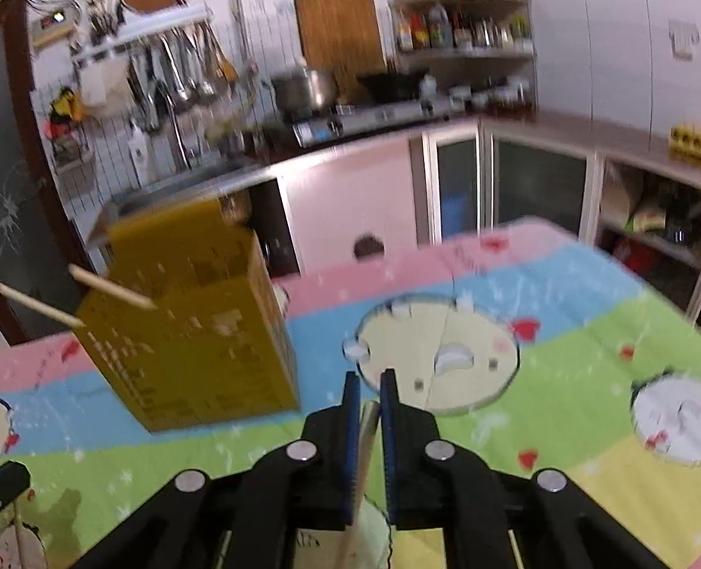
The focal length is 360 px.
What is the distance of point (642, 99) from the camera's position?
1.082 m

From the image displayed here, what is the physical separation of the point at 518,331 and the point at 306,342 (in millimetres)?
200

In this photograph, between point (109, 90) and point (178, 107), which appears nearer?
point (109, 90)

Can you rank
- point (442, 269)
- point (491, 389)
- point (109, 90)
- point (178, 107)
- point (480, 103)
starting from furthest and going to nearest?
1. point (480, 103)
2. point (178, 107)
3. point (109, 90)
4. point (442, 269)
5. point (491, 389)

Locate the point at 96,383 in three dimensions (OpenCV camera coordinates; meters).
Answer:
(-0.291, 0.111, 0.328)

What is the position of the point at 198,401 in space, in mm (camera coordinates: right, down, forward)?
(-123, 93, 265)

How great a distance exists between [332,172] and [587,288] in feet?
3.320

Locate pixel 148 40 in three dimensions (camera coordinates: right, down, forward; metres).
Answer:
(-0.806, -0.951, 1.015)

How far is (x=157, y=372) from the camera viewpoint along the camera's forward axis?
9.57 inches

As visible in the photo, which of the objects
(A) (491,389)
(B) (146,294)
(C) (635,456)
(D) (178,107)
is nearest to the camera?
(C) (635,456)

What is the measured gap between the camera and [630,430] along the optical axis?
0.188m

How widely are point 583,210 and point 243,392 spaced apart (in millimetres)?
1322

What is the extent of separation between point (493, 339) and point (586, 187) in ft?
3.695

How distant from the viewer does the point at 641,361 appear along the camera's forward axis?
8.99 inches

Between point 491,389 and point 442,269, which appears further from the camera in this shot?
point 442,269

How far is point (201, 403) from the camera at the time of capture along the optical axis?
0.266 m

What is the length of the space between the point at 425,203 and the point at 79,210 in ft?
4.856

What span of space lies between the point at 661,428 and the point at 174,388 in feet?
1.226

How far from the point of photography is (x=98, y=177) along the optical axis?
3.937 feet

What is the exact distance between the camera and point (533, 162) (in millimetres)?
1244

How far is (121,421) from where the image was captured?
0.285 meters

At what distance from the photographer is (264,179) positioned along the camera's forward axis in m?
1.034

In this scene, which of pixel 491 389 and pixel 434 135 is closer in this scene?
pixel 491 389
